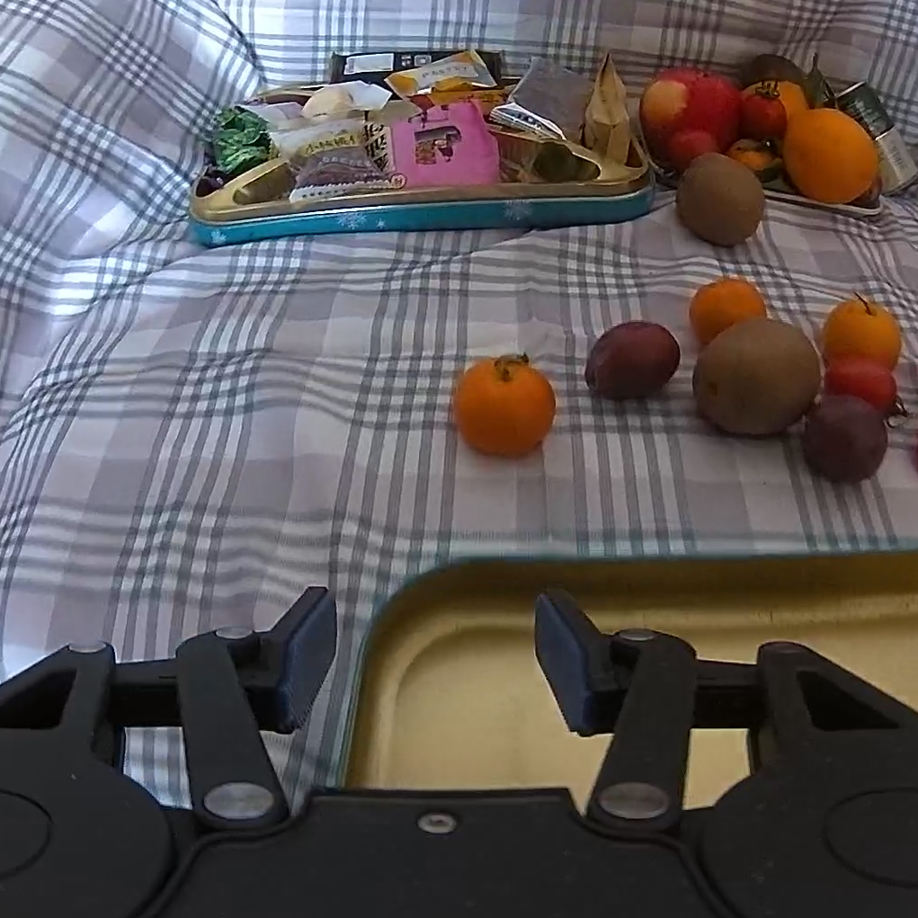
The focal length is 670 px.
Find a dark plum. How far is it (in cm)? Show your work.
Pixel: (630, 360)
Edge pixels: (632, 321), (632, 399)
Apparent size = 399 - 321 = 78 px
True size ~ 3.5 cm
Depth = focal length * true size / apparent size = 670 * 3.5 / 78 = 30.1 cm
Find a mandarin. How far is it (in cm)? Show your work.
Pixel: (503, 407)
Edge pixels: (453, 406), (557, 406)
Apparent size = 557 - 453 = 104 px
True size ~ 4.3 cm
Depth = focal length * true size / apparent size = 670 * 4.3 / 104 = 27.7 cm
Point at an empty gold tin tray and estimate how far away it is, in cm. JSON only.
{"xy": [883, 570], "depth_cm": 21.2}
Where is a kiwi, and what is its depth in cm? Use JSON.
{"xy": [754, 375], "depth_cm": 25.8}
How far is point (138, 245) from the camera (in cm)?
39.5
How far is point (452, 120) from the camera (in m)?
0.395
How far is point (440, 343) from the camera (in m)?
0.333
